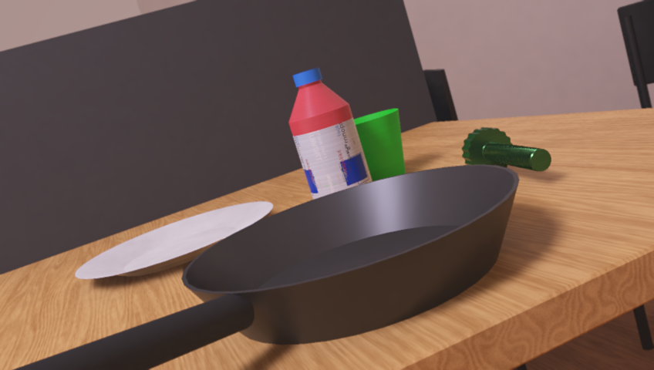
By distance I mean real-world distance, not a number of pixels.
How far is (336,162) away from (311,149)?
3.1cm

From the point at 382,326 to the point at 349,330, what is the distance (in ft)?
0.06

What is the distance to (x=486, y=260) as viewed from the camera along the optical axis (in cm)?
38.9

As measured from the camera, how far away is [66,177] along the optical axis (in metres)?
1.04

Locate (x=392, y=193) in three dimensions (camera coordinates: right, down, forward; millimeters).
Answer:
(57, 7, 554)

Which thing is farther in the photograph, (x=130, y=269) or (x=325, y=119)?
(x=130, y=269)

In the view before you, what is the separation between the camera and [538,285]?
14.11 inches

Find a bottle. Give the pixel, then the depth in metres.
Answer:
(326,137), 0.682 metres

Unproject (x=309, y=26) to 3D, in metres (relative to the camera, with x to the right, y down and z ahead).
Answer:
(-0.031, -0.284, 1.158)

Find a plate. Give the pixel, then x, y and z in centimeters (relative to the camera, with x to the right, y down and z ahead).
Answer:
(173, 243), at (-19.2, 7.3, 80.7)

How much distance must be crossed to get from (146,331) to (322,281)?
0.09m

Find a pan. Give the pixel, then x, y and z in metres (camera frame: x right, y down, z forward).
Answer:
(322, 251), at (-0.004, 0.057, 0.549)

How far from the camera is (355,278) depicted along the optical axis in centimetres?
34.0

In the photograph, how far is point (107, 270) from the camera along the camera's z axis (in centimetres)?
73.0

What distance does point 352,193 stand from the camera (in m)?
0.57

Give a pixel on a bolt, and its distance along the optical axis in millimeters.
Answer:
[494, 152], 617 millimeters

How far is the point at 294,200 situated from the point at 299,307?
515 millimetres

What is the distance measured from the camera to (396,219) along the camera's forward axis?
0.55 meters

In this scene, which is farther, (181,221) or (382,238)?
(181,221)

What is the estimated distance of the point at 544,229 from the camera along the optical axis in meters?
0.45

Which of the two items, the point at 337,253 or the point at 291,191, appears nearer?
the point at 337,253
